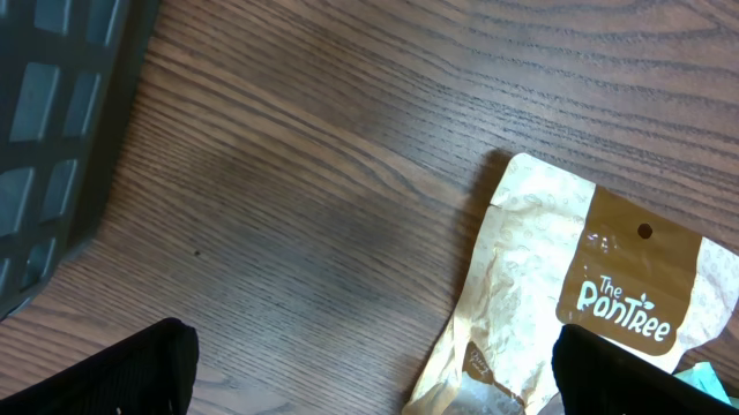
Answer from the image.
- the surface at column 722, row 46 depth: 18 cm.
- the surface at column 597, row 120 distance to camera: 19 cm.
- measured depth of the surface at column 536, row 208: 17 cm.
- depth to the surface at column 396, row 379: 22 cm.
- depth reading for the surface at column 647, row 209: 20 cm.
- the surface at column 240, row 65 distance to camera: 19 cm.
